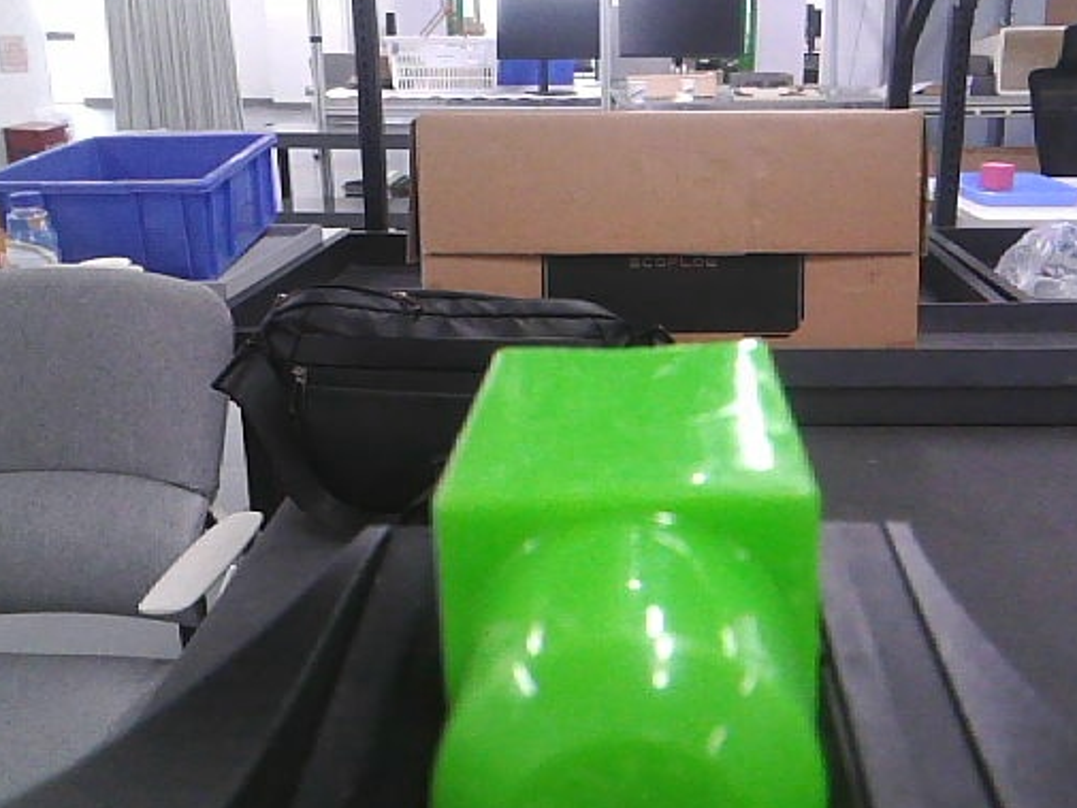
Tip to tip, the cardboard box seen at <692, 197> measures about 0.448 meters.
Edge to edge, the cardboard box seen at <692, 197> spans 0.174 meters.
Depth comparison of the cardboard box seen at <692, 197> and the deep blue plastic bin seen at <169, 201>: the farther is the deep blue plastic bin.
